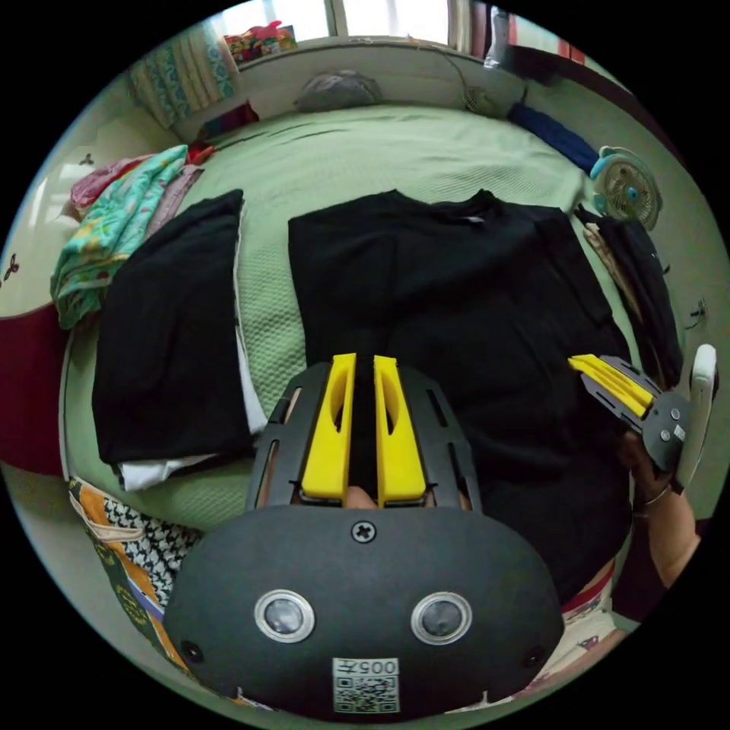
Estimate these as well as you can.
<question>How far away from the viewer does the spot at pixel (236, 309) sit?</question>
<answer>Around 0.233m.</answer>
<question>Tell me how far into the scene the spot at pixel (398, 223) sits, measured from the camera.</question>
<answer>The spot at pixel (398, 223) sits about 0.261m away.</answer>
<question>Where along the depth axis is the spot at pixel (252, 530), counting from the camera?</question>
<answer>Close to 0.044m.</answer>
